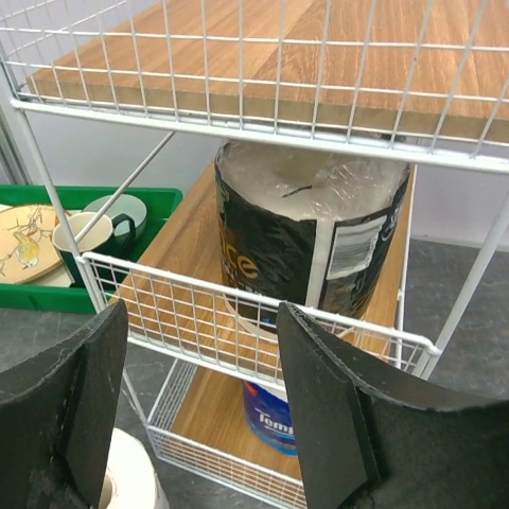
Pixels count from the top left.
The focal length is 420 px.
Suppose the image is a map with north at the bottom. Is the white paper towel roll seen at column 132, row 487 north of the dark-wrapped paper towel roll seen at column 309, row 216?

yes

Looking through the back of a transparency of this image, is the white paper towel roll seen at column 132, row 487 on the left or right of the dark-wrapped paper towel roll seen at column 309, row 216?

right

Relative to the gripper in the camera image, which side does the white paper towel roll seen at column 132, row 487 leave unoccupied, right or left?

right

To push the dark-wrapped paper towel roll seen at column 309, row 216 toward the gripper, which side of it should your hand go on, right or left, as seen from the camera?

right

